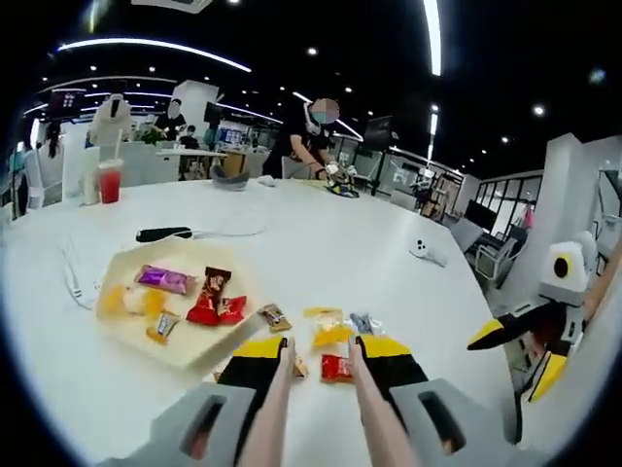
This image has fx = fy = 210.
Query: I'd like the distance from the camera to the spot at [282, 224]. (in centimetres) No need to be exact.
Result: approx. 54 cm
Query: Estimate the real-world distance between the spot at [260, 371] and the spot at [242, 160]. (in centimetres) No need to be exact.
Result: approx. 465 cm
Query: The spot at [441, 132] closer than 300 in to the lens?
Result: yes
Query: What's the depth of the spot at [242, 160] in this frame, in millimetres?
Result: approx. 4034 mm
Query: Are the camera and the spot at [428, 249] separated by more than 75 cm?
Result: no
